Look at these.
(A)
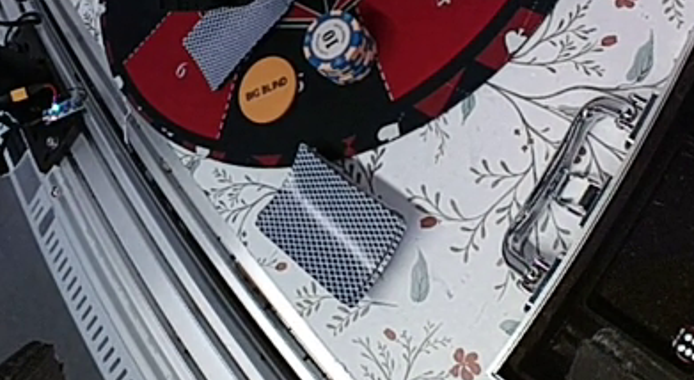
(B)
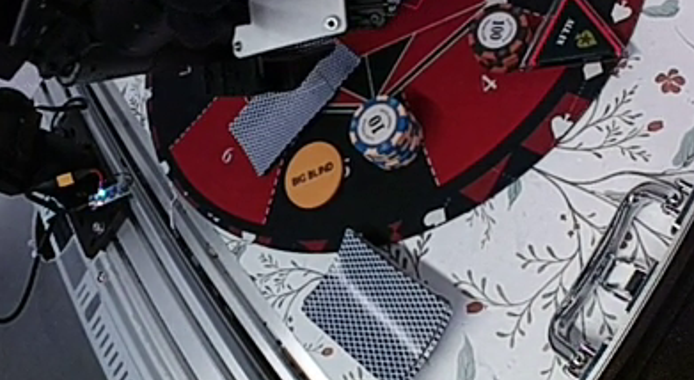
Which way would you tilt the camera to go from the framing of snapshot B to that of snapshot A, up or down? down
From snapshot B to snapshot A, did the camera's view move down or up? down
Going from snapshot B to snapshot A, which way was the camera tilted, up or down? down
